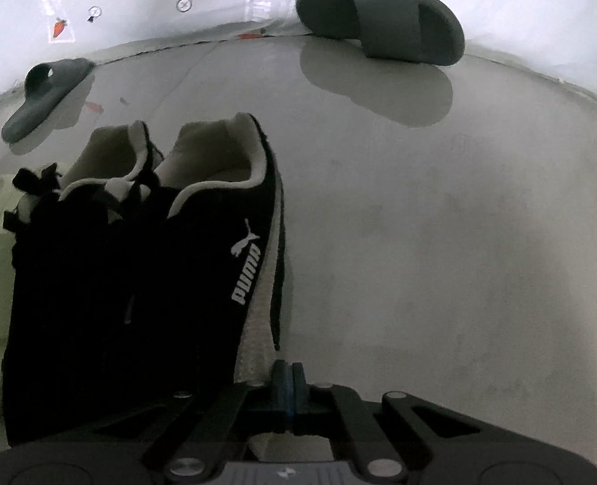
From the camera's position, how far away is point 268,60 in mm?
432

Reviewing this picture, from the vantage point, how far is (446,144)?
11.83 inches

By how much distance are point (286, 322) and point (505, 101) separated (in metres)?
0.430

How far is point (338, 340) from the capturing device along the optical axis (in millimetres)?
187

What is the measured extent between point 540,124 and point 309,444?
46.8 cm

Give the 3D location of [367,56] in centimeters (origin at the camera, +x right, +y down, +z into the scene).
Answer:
(10.1, -27.6, 42.9)

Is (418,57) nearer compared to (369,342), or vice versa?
(369,342)

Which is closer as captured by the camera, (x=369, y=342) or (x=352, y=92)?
(x=369, y=342)

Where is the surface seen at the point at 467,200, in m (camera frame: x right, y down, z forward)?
(0.141, -0.039, 0.254)

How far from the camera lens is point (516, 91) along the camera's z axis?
1.317 feet

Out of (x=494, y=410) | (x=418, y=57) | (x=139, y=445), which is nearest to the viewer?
(x=139, y=445)

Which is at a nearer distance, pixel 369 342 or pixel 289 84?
pixel 369 342

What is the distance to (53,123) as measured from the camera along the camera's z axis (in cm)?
40.1

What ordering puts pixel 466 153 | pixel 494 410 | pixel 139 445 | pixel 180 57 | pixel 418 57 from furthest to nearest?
pixel 180 57
pixel 418 57
pixel 466 153
pixel 494 410
pixel 139 445

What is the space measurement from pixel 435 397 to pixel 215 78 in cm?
43.7

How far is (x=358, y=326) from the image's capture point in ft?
0.630

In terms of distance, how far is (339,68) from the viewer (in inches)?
16.02

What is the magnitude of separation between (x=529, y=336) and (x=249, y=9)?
61.3 centimetres

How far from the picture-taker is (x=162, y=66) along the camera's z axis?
460 millimetres

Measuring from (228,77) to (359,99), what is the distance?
176mm

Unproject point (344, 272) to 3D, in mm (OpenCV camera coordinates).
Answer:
(30, 19, 215)

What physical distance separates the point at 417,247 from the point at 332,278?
6.6 centimetres

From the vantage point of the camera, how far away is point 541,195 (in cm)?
26.3
